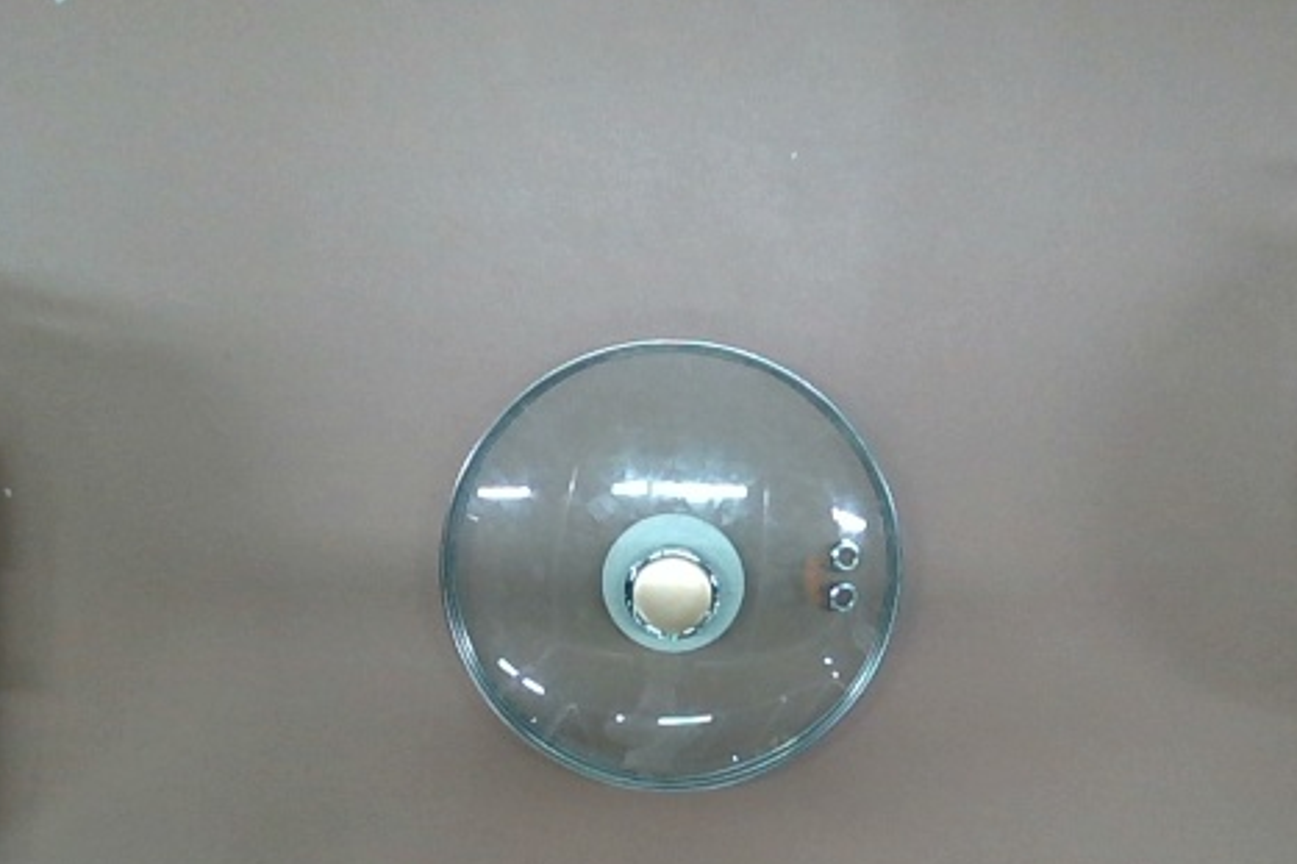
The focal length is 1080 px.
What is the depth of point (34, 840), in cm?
59.1
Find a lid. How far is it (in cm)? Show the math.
Position in the image: (673, 534)
Edge pixels: (442, 565), (898, 565)
Span in the image = 898 − 442 = 456 px
Actual span ≈ 23.9 cm
Distance = focal length × actual span / span in the image = 1080 × 23.9 / 456 = 56.6 cm
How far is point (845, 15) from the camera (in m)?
0.52
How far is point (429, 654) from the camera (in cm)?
57.5
